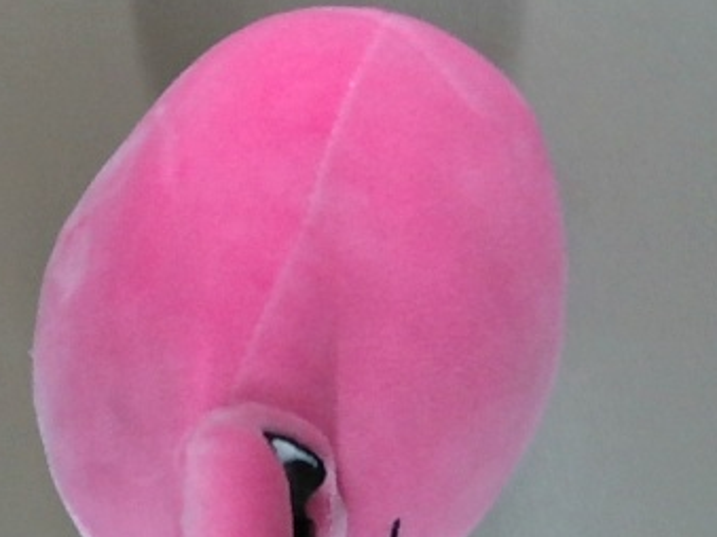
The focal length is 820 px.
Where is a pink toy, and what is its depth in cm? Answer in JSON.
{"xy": [314, 256], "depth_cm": 16.9}
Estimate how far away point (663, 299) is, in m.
0.358
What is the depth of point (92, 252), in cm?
18.5
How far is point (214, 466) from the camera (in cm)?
13.5
